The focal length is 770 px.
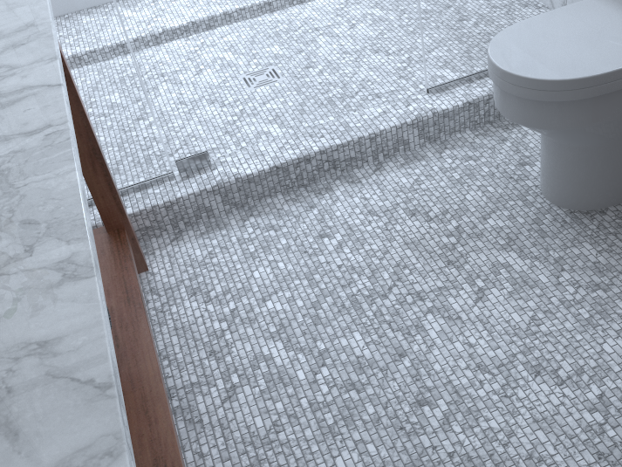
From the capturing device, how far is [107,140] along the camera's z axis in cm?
415

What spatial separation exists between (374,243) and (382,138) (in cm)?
40

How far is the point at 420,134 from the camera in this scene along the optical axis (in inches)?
93.0

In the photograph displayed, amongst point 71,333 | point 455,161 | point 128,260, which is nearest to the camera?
point 71,333

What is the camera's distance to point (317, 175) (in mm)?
2325

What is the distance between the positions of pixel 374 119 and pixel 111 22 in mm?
2811

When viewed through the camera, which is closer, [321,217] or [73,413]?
[73,413]

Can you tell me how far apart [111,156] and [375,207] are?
2.29 metres

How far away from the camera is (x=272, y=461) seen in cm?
161

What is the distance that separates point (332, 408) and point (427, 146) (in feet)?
3.30

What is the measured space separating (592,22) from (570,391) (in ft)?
2.98

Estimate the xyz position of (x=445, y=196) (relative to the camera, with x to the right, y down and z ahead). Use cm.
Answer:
(38, -10, 218)

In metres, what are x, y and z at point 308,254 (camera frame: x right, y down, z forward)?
(-0.01, 0.06, 2.09)

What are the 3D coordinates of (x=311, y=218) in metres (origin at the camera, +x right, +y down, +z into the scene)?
(0.00, -0.04, 2.21)

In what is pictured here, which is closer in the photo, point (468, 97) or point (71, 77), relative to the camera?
point (71, 77)

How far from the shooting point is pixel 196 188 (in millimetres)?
2234

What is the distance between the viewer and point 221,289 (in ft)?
6.70

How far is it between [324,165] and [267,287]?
476 millimetres

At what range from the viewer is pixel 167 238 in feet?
7.39

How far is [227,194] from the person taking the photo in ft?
7.41

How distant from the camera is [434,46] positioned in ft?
14.3

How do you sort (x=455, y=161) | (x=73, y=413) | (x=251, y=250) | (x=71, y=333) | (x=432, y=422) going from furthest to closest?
(x=455, y=161) → (x=251, y=250) → (x=432, y=422) → (x=71, y=333) → (x=73, y=413)

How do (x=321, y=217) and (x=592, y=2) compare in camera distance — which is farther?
(x=321, y=217)
